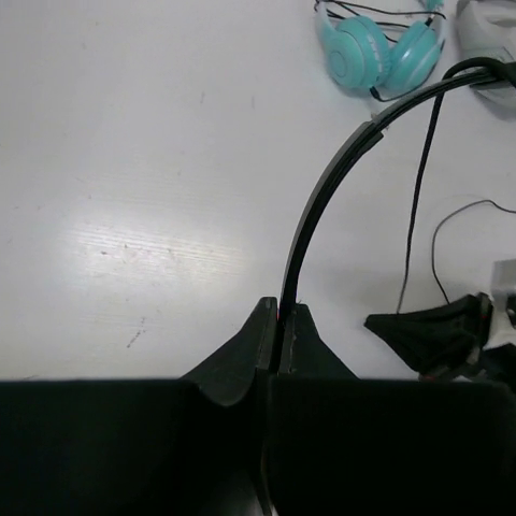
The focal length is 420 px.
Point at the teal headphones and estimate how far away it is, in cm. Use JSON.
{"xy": [362, 61], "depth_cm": 50.9}
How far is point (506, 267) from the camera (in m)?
0.377
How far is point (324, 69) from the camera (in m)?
0.569
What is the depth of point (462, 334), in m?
0.397
